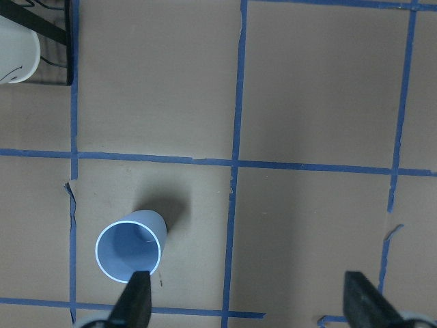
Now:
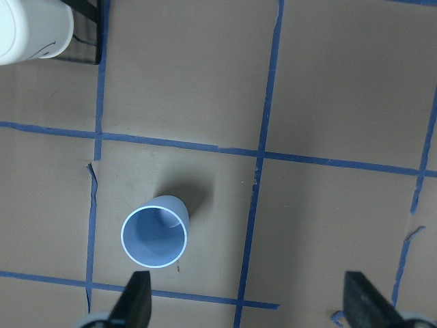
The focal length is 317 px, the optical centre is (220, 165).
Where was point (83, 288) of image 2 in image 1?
[67, 309]
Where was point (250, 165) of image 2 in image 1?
[225, 175]
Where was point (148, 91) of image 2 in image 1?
[120, 109]
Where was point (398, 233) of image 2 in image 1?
[377, 233]
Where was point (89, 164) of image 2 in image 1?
[67, 183]
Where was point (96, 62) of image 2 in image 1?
[68, 83]
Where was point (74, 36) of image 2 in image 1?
[45, 60]
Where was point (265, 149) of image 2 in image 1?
[239, 158]
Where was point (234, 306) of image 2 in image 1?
[219, 318]
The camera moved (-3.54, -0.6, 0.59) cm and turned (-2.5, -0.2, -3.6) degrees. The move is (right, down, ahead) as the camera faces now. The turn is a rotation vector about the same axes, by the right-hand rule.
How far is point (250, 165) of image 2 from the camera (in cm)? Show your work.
In image 1: (225, 175)
Lens distortion: small
With the camera's turn undone = (225, 175) rotated by (2.5, 0.2, 3.6) degrees = (226, 162)
Shift in x = 226 - 250 = -24 px
Pixels from centre = 226 - 220 = 6 px
Depth = (focal length * move right - pixels from centre * move ahead) / shift = (317 * (-3.54) - 6 * 0.59) / (-24) = (-1122.18 - 3.54) / (-24) = -1125.72 / (-24) = 46.9 cm
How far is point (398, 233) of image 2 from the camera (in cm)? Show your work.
In image 1: (377, 233)
Lens distortion: small
With the camera's turn undone = (377, 233) rotated by (2.5, 0.2, 3.6) degrees = (373, 228)
Shift in x = 373 - 398 = -25 px
Pixels from centre = 373 - 220 = 153 px
Depth = (focal length * move right - pixels from centre * move ahead) / shift = (317 * (-3.54) - 153 * 0.59) / (-25) = (-1122.18 - 90.27) / (-25) = -1212.45 / (-25) = 48.5 cm
